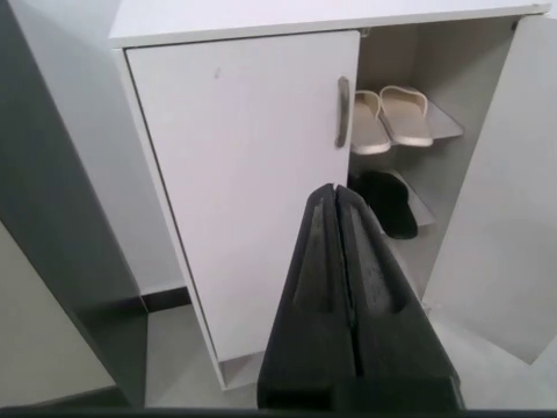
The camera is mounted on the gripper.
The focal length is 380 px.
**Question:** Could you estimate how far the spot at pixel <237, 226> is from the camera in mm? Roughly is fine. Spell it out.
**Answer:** five hundred fifty-four millimetres

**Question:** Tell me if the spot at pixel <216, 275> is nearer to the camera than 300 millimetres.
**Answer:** nope

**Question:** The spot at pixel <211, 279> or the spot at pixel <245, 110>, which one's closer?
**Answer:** the spot at pixel <245, 110>

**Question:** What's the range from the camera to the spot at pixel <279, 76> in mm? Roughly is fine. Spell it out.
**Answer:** four hundred thirty-one millimetres

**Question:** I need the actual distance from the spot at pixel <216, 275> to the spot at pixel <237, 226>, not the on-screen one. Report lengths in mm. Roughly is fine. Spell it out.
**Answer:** one hundred five millimetres

